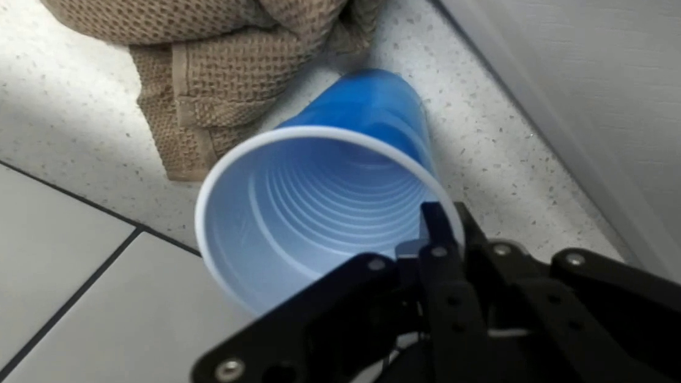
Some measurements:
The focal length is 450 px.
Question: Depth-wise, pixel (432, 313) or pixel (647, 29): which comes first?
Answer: pixel (432, 313)

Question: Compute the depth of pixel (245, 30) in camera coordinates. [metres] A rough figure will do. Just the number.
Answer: 0.21

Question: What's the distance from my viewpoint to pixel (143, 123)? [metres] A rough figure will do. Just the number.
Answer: 0.28

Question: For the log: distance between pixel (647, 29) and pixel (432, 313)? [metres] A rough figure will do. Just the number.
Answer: 0.19

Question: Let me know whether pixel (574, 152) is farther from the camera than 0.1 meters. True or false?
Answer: true

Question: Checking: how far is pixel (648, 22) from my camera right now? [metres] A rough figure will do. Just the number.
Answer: 0.20

